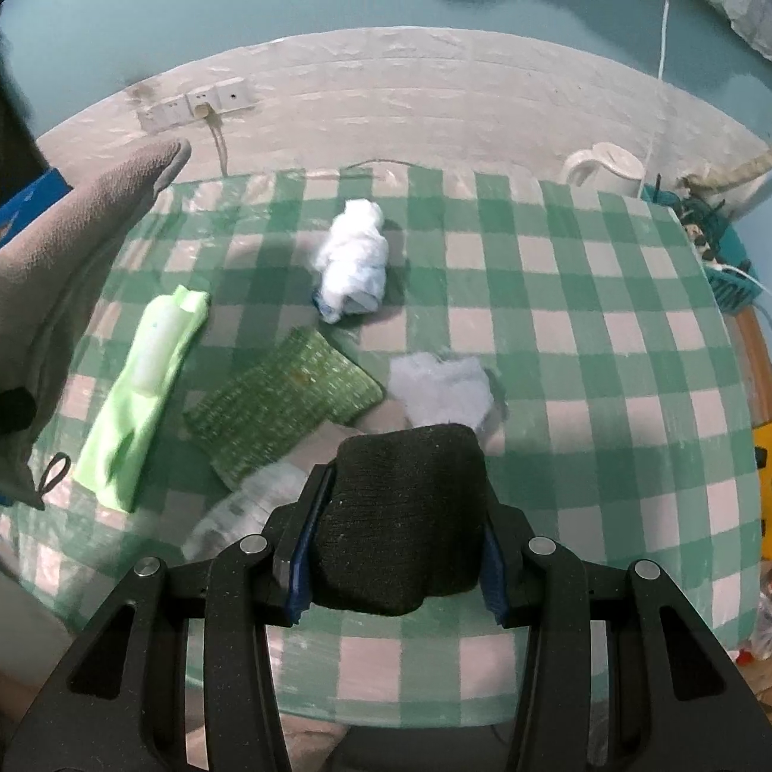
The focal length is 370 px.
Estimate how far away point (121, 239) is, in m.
0.112
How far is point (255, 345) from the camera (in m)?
0.240
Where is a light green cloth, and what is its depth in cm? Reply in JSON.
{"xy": [146, 380], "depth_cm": 21.4}
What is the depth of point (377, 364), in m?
0.236
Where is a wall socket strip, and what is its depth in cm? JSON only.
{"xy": [191, 101], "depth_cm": 57.0}
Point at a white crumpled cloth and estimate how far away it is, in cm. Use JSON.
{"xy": [353, 261], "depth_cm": 21.3}
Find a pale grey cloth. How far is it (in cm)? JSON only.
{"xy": [444, 391], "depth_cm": 18.8}
